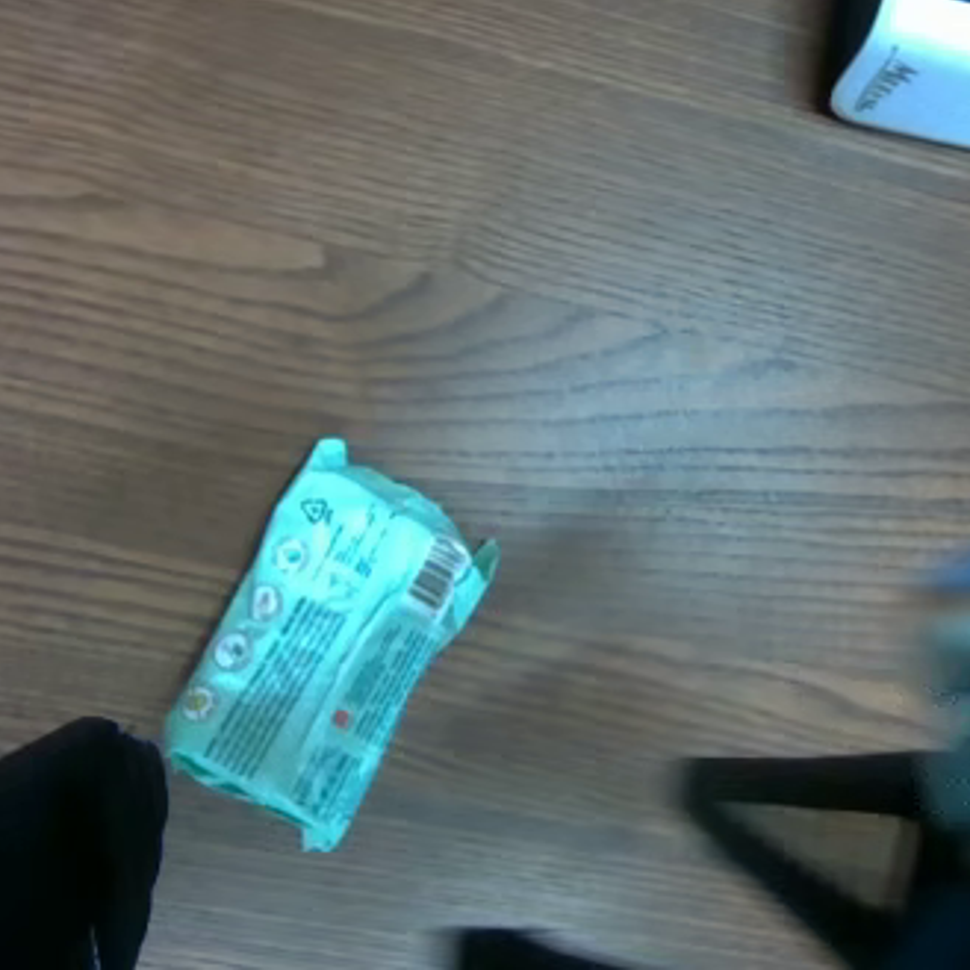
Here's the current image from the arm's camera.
distance from fingertips to the teal packet ... 25.3 cm
